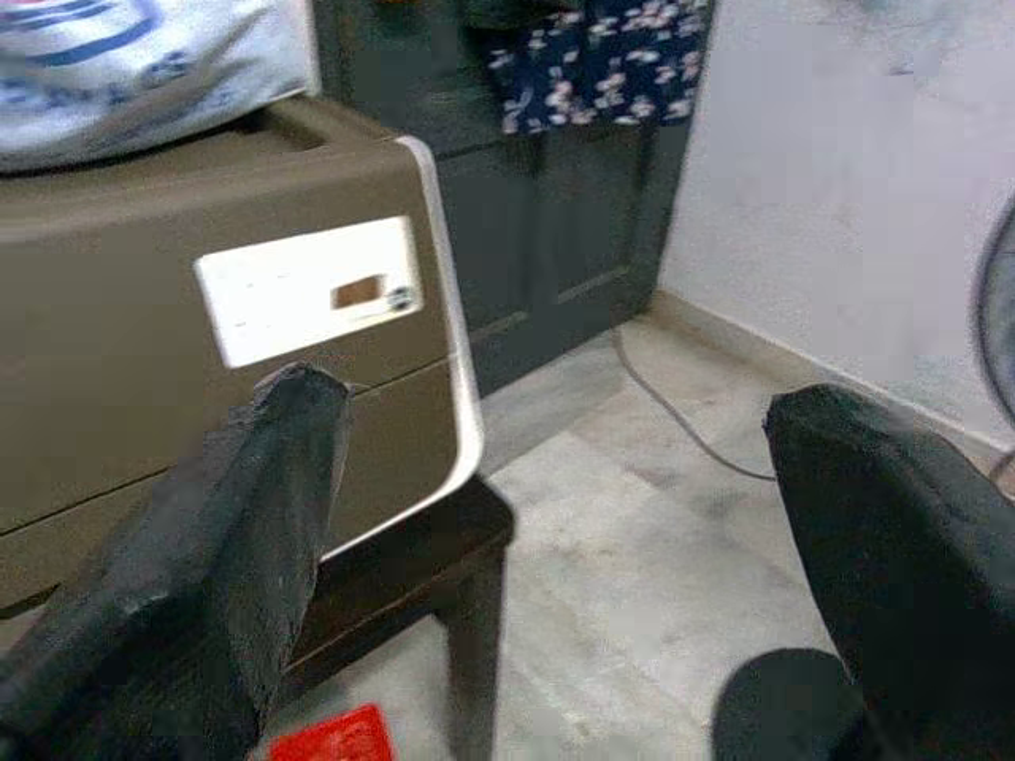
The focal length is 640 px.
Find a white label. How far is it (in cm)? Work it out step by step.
Pixel: (270, 292)
Edges: (210, 313), (416, 267)
Size in pixels = √((416 - 210)² + (313 - 267)²) = 211 px
Physical size ≈ 10.2 cm
Distance = focal length × physical size / size in pixels = 640 × 10.2 / 211 = 30.9 cm
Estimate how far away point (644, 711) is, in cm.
82.0
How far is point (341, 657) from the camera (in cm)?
43.6
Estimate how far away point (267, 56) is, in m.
0.366
